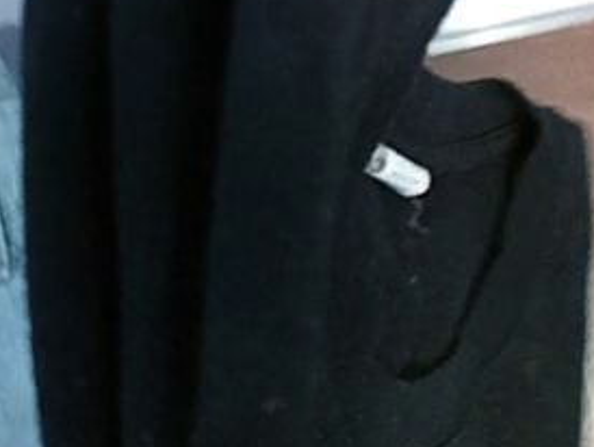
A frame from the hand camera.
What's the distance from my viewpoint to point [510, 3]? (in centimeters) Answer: 30.6 cm
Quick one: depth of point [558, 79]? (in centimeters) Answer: 29.6 cm
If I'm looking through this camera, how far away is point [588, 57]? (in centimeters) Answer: 29.6 cm
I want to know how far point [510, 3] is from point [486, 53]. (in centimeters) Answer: 2.7 cm
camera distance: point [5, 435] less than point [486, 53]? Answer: Yes
